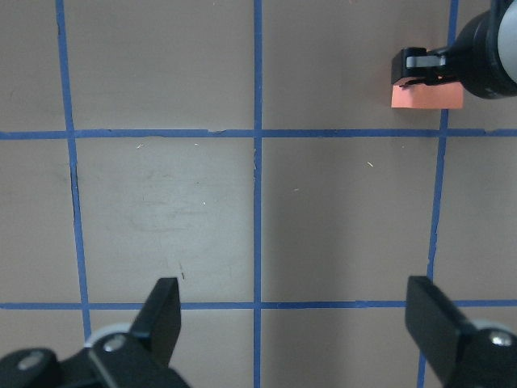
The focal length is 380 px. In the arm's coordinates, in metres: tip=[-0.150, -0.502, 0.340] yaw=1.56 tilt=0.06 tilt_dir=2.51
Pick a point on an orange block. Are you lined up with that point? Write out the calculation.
Orange block: pixel (446, 96)
Spot straight below the gripper: (270, 180)
Offset right in the picture ≈ 0.202 m
Offset up in the picture ≈ 0.101 m
Picture right, in the arm's axes = (cos(yaw), sin(yaw)) = (cos(1.56), sin(1.56)) = (0.011, 1.000)
Picture up, in the arm's axes = (-sin(yaw), cos(yaw)) = (-1.000, 0.011)
Move = offset right × picture right + offset up × picture up = 0.202 × (0.011, 1.000) + 0.101 × (-1.000, 0.011) = (-0.099, 0.203) m
New position = tip + move = (-0.150, -0.502) + (-0.099, 0.203) = (-0.249, -0.299) m
Length of the move = √((-0.099)² + 0.203²) = 0.226 m
Lined up (within 0.02 m)? 0.226 ≥ 0.02, so no
